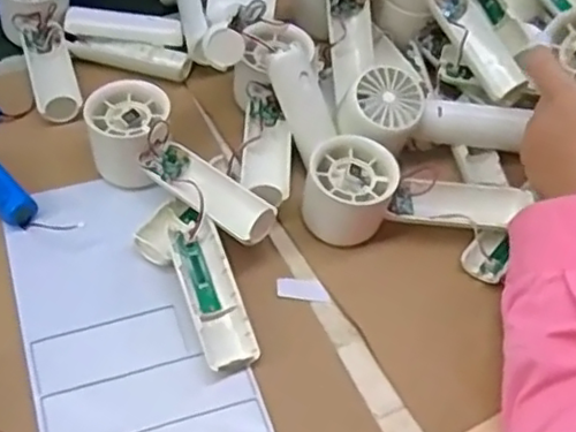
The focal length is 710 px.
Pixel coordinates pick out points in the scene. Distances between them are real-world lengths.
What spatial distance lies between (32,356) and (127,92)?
192 millimetres

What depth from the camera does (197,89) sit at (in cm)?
57.4

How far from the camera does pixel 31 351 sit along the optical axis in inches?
16.53

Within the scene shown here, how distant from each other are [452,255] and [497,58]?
163 millimetres

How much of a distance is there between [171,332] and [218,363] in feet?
0.134

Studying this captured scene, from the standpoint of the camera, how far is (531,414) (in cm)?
39.3

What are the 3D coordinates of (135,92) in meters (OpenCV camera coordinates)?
(-0.107, -0.086, 0.492)

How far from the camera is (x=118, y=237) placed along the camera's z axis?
47.6 cm

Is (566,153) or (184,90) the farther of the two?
(184,90)

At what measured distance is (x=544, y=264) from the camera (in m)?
0.430

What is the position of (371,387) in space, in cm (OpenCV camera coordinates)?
(5.1, 10.5, 43.9)

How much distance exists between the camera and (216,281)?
441 millimetres

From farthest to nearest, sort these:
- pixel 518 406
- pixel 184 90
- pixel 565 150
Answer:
1. pixel 184 90
2. pixel 565 150
3. pixel 518 406

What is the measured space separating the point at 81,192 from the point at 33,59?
0.135m

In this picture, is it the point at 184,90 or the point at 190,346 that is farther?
the point at 184,90

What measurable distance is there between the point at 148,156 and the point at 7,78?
166 millimetres

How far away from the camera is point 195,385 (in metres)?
0.420

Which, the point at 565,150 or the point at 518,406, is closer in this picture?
the point at 518,406

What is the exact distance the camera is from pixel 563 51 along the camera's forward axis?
522 mm

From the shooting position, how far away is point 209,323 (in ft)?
1.405

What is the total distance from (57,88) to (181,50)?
0.108 meters

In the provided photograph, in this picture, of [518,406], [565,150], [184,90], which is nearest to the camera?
[518,406]

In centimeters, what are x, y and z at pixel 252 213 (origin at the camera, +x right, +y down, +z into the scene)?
(-2.2, -0.1, 43.9)
